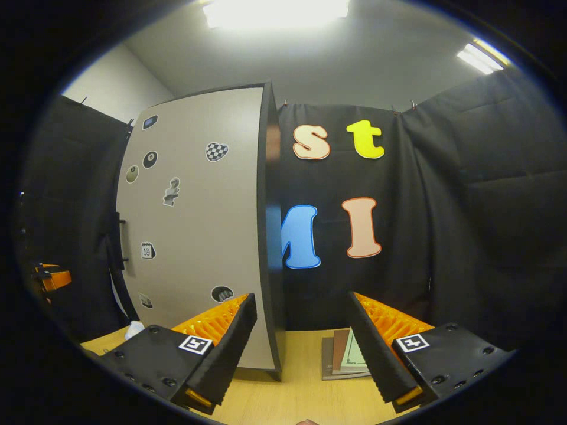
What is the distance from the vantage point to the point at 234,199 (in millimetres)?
356

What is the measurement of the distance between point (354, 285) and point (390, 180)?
0.59m

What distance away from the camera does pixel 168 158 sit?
35.0cm

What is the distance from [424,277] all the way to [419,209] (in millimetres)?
363

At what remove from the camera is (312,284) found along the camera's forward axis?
0.77m

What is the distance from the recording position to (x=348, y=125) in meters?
0.87

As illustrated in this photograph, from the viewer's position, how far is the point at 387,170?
0.80 meters

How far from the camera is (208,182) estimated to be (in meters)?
0.35

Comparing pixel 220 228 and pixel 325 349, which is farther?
pixel 325 349

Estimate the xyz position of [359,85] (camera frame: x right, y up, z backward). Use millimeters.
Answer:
(499, 1006, -946)

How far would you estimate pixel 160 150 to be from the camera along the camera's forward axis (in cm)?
34.9

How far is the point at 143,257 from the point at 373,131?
3.693 feet

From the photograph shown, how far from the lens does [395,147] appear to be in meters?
0.81

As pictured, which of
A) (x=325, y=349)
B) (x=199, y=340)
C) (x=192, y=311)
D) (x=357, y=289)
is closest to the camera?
(x=199, y=340)

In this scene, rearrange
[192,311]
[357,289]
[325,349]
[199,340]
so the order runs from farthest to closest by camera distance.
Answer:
[357,289]
[325,349]
[192,311]
[199,340]

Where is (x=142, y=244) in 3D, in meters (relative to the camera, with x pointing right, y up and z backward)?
(-0.320, -0.076, -0.331)

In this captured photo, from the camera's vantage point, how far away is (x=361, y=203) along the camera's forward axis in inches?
31.21

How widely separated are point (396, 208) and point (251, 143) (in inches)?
28.70

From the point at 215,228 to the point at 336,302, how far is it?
2.299 feet

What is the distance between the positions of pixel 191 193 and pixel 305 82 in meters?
1.15

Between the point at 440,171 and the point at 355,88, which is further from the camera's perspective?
the point at 355,88

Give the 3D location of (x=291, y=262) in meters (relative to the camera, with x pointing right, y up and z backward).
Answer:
(0.032, -0.245, -0.781)

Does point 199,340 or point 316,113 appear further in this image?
point 316,113
